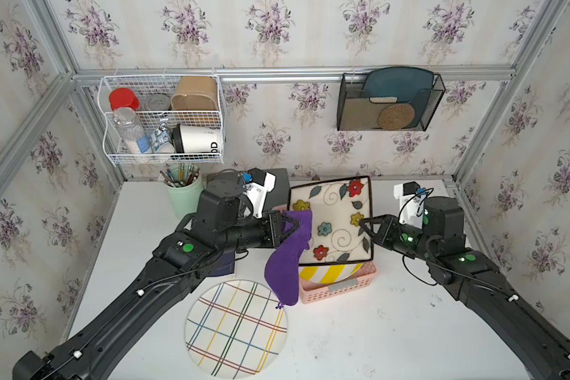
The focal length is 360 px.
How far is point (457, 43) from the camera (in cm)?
93.3
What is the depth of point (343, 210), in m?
0.852
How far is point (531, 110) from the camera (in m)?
0.946
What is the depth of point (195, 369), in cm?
83.2
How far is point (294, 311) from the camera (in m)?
0.923
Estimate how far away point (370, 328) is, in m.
0.899
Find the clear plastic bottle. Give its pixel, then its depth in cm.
(125, 118), 86.8 cm
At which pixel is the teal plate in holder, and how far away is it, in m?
(410, 86), 0.961 m
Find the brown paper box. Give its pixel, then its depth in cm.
(194, 92), 89.0 cm
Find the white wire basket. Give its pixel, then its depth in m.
(149, 118), 0.950 m
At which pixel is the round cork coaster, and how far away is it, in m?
(393, 116), 0.993 m
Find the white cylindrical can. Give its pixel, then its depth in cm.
(195, 139), 95.2 cm
